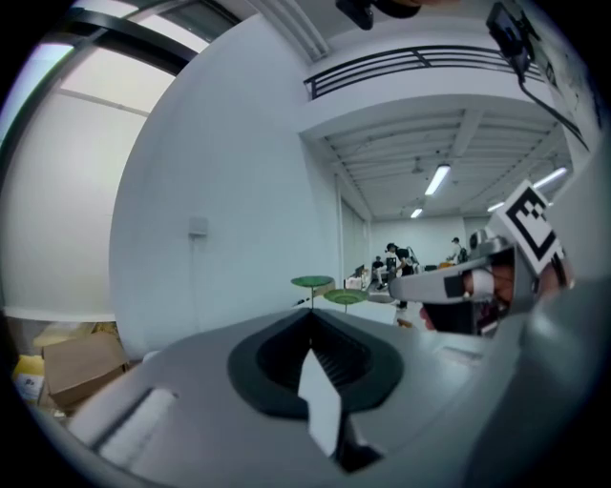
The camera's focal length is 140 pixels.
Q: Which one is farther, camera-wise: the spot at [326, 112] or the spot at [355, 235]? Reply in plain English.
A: Measured from the camera, the farther of the spot at [326, 112] and the spot at [355, 235] is the spot at [355, 235].
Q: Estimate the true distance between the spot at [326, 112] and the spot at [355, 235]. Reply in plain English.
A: The distance of the spot at [326, 112] from the spot at [355, 235] is about 11.1 feet.
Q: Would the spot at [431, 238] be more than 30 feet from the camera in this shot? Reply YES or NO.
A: NO.
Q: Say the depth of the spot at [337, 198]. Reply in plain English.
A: The depth of the spot at [337, 198] is 7.5 feet.
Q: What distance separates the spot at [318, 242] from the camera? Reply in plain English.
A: Measured from the camera, the spot at [318, 242] is 5.2 feet away.
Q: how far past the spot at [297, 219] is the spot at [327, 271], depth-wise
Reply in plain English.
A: The camera's distance to the spot at [327, 271] is greater than its distance to the spot at [297, 219] by 1.7 feet.
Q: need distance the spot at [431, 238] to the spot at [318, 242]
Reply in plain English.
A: The spot at [431, 238] and the spot at [318, 242] are 19.3 feet apart.
